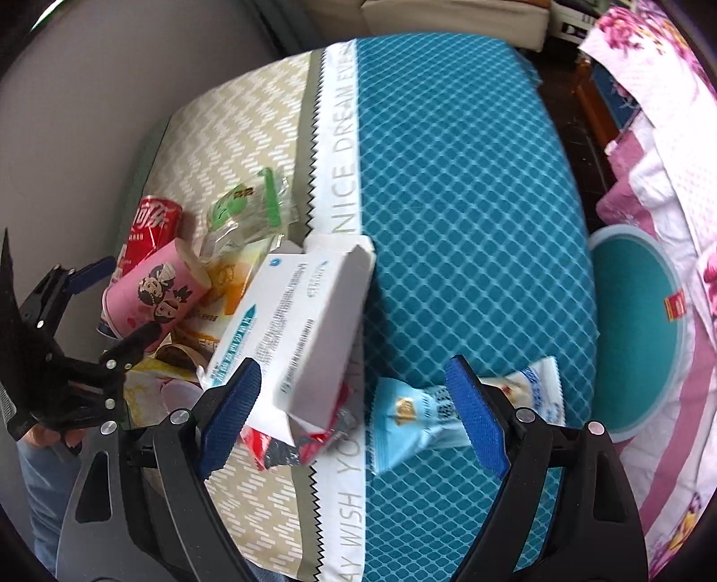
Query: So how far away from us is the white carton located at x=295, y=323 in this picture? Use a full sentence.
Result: The picture puts the white carton located at x=295, y=323 at a depth of 14.7 centimeters.
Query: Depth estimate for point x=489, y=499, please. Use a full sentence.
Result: From the lens, point x=489, y=499 is about 14.4 centimeters away.
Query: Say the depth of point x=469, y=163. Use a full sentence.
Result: The depth of point x=469, y=163 is 18.8 centimeters.
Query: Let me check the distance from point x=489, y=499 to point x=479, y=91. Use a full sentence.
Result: Going straight from point x=489, y=499 to point x=479, y=91 covers 35.4 centimeters.
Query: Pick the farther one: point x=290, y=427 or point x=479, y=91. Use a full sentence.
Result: Ranking point x=290, y=427 and point x=479, y=91 by depth, the farther comes out as point x=479, y=91.
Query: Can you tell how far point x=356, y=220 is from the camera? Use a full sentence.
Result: Point x=356, y=220 appears at a camera distance of 20.5 centimeters.
